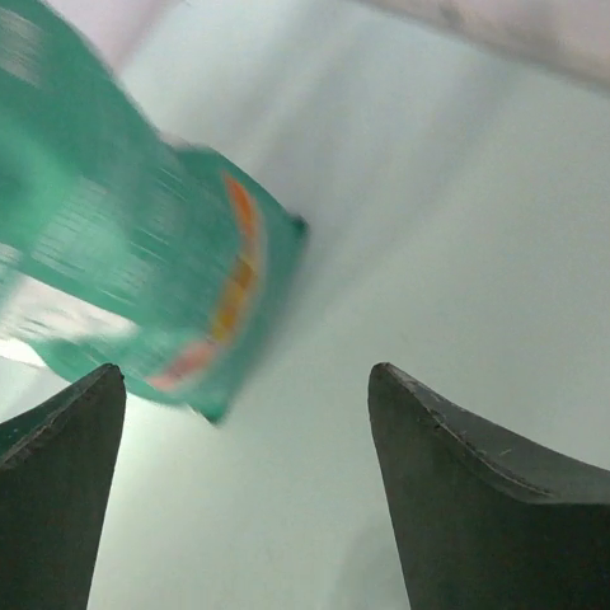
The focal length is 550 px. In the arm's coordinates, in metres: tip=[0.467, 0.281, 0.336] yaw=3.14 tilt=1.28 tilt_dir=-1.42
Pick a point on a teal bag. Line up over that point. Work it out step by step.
Teal bag: pixel (1, 223)
Spot straight below the gripper: (449, 458)
Gap right in the picture ~ -0.125 m
Gap up in the picture ~ 0.084 m
Picture right, in the arm's axes = (cos(yaw), sin(yaw)) = (cos(3.14), sin(3.14)) = (-1.000, 0.002)
Picture up, in the arm's axes = (-sin(yaw), cos(yaw)) = (-0.002, -1.000)
Move = gap right * picture right + gap up * picture up = -0.125 * (-1.000, 0.002) + 0.084 * (-0.002, -1.000) = (0.125, -0.084) m
Target = tip + move = (0.467, 0.281) + (0.125, -0.084) = (0.592, 0.197) m
Length of the move = sqrt(0.125**2 + (-0.084)**2) = 0.151 m
Lined up already (within 0.02 m)? 0.151 >= 0.02, so no
